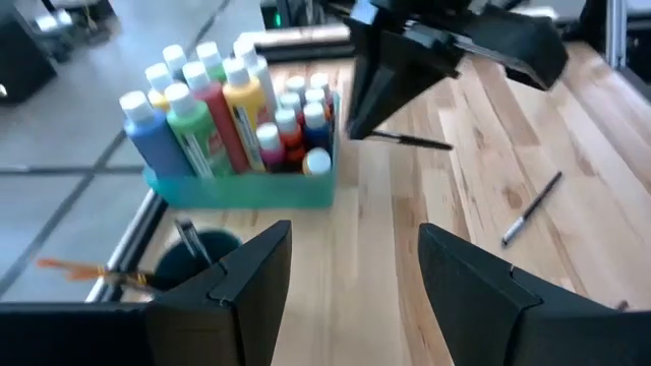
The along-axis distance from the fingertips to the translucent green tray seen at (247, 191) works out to 299 mm.
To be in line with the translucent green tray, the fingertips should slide 114 mm to the left.
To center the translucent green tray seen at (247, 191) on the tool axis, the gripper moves 114 mm to the left and 97 mm down.
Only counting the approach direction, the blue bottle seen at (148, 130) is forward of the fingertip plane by 274 mm.
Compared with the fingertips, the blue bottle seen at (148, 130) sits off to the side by 216 mm to the left.
